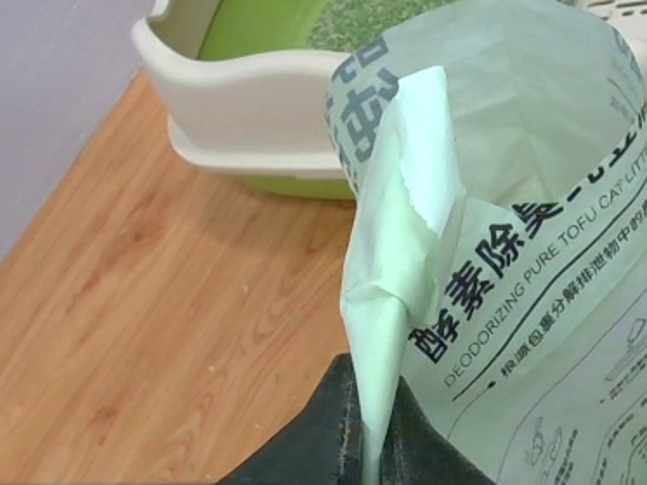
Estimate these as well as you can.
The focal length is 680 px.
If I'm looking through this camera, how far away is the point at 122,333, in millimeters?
roughly 555 mm
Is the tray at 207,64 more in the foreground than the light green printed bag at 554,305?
nope
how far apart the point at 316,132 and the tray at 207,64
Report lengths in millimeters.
roughly 76 mm
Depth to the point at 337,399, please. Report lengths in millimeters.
roughly 116 mm
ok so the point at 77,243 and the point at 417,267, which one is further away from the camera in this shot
the point at 77,243
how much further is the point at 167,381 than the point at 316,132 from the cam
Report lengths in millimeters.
roughly 97 mm
